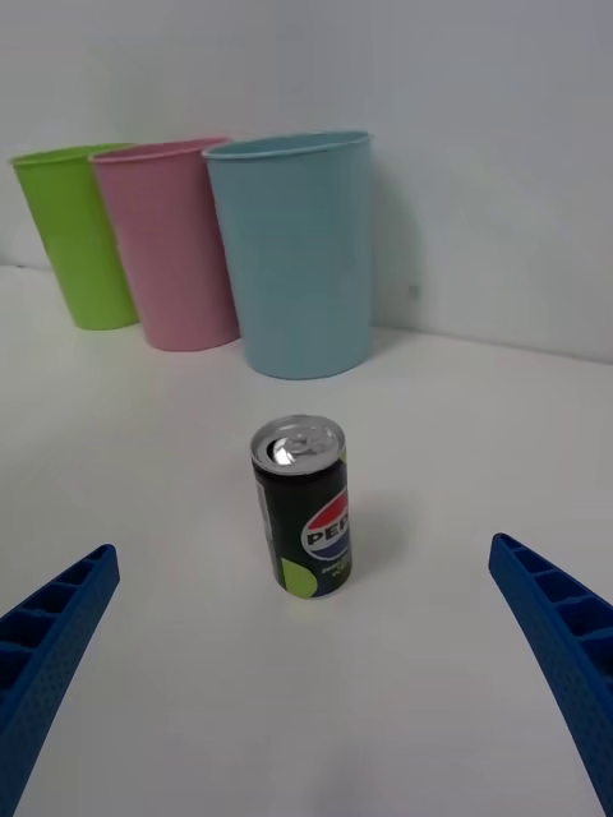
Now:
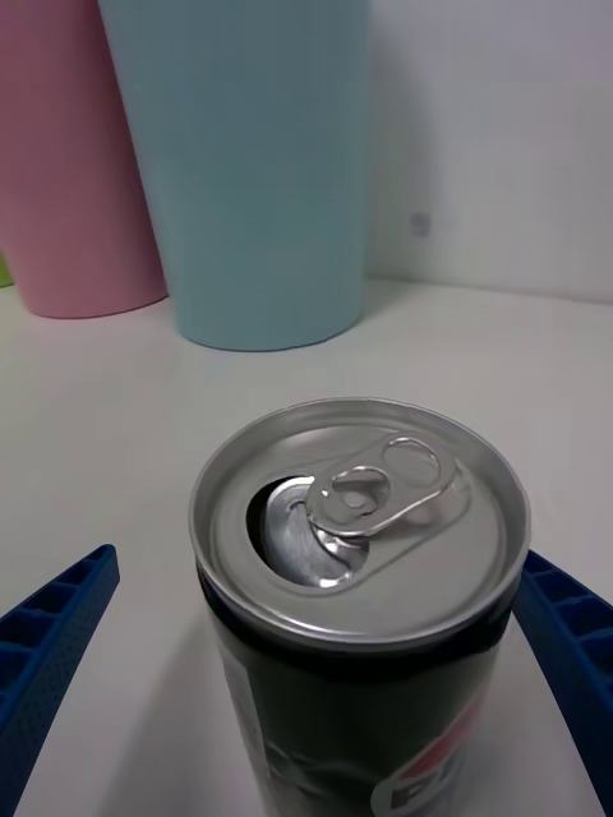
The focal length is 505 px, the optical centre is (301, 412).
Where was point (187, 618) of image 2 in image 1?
[246, 513]
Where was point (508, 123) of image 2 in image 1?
[467, 231]
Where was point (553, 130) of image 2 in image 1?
[495, 237]
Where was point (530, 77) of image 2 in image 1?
[478, 204]
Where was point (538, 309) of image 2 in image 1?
[489, 353]
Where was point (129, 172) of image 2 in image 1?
[220, 261]
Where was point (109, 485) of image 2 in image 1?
[207, 454]
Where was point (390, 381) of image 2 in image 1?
[373, 401]
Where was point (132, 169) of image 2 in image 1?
[221, 258]
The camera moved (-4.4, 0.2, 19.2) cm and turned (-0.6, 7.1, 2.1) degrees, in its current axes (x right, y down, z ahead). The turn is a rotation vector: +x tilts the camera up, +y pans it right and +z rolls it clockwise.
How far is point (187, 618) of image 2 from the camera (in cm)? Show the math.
Same point in image 1: (246, 513)
Lens distortion: small
Without the rotation = (246, 513) rotated by (0.6, -7.1, -2.1) degrees = (185, 513)
Parallax in y = 513 - 618 = -105 px
Pixels from centre = 513 - 412 = 101 px
Depth = (focal length * move down - pixels from centre * move ahead) / parallax = (505 * 0.2 - 101 * 19.2) / (-105) = (101 - 1939.2) / (-105) = -1838.2 / (-105) = 17.5 cm
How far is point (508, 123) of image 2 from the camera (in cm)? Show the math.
Same point in image 1: (467, 231)
Lens distortion: small
Without the rotation = (467, 231) rotated by (0.6, -7.1, -2.1) degrees = (394, 226)
Parallax in x = 394 - 508 = -114 px
Pixels from centre = 394 - 301 = 93 px
Depth = (focal length * move right - pixels from centre * move ahead) / parallax = (505 * (-4.4) - 93 * 19.2) / (-114) = (-2222 - 1785.6) / (-114) = -4007.6 / (-114) = 35.2 cm
